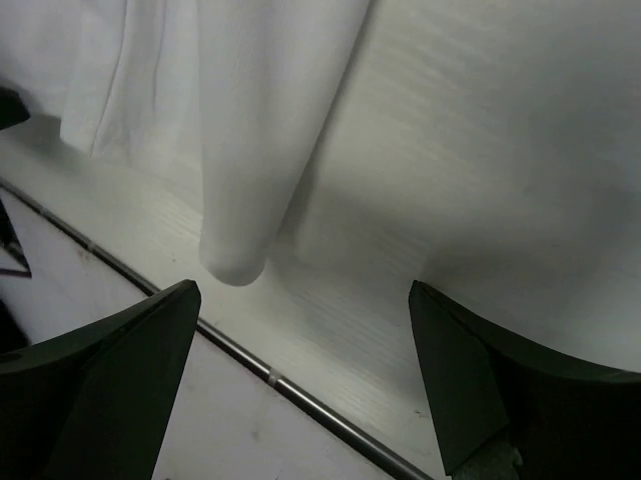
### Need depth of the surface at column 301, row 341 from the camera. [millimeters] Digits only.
203

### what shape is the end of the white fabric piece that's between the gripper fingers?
it's rounded, like the tip of a tube.

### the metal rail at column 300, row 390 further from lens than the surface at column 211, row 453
no

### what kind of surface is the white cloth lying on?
it's lying on a flat, pale surface.

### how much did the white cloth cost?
can't tell from the photo

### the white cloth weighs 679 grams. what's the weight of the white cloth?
the white cloth weighs 679 grams.

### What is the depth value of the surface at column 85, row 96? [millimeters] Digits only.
173

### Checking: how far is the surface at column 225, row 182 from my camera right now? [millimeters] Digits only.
135

